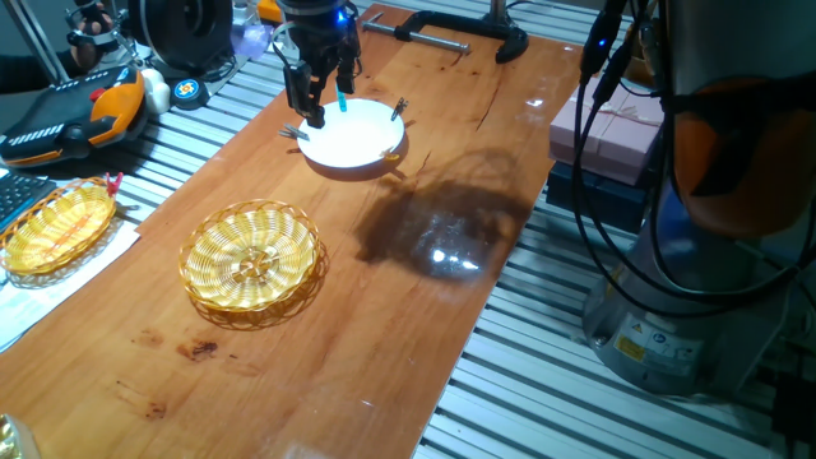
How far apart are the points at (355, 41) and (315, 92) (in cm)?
10.6
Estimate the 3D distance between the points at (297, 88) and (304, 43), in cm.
5.4
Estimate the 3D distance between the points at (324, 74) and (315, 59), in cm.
2.5
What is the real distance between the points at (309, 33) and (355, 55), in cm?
12.9
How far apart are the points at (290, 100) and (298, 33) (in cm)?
8.3
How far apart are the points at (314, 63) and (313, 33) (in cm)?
4.1
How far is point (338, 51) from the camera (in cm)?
76.2
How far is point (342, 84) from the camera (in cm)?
85.0
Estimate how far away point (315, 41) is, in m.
0.712
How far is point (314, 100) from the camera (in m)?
0.760
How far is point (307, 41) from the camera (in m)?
0.713
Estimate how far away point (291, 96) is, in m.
0.745
